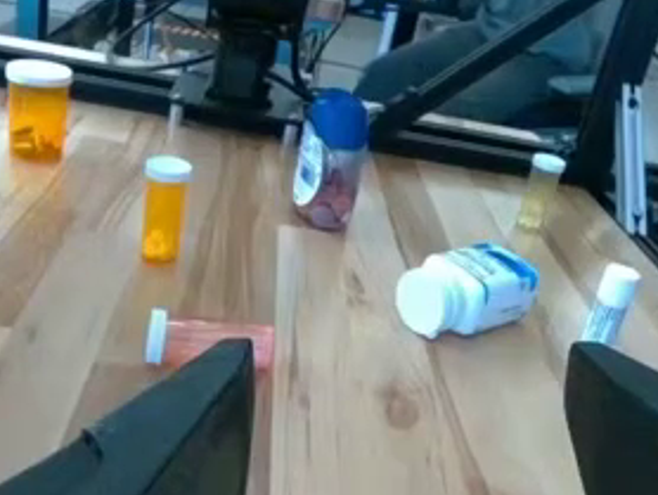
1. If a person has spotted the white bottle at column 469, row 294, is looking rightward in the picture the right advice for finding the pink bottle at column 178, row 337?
no
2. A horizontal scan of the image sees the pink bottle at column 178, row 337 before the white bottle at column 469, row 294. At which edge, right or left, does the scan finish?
right
